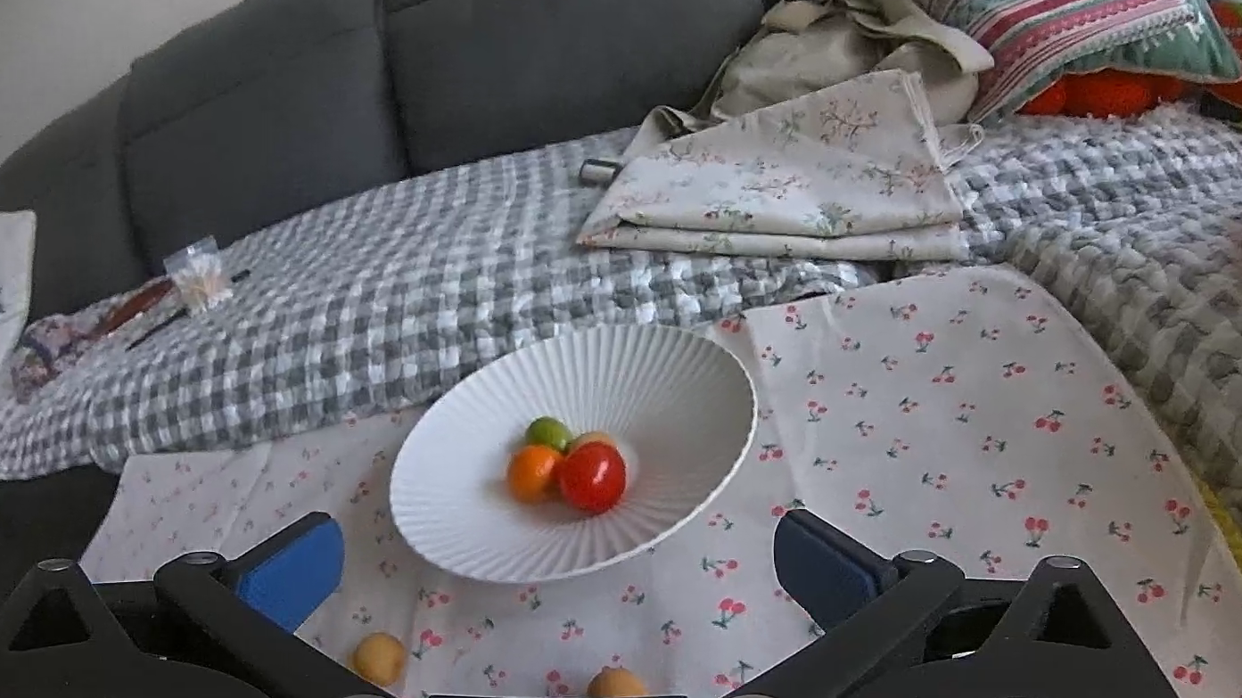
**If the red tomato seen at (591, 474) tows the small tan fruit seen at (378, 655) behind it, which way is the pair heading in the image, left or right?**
right

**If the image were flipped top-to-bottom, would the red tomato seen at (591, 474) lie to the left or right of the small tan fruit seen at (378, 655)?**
right

